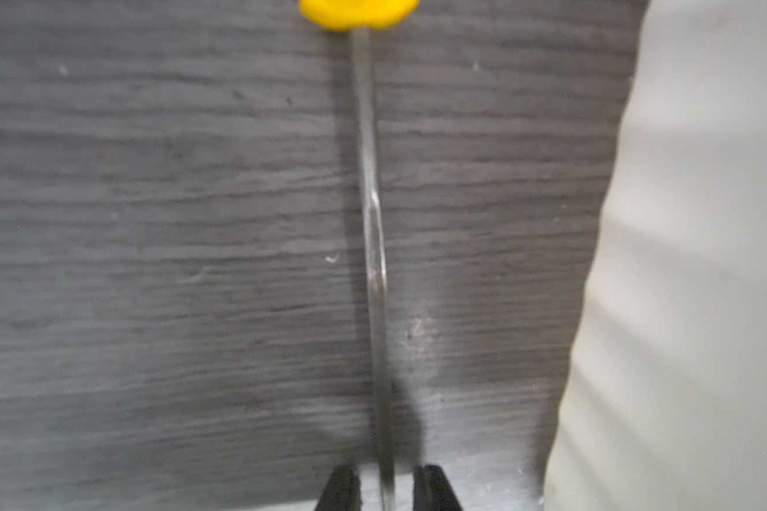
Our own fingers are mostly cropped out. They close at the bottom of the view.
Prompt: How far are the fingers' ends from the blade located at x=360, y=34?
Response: 9 cm

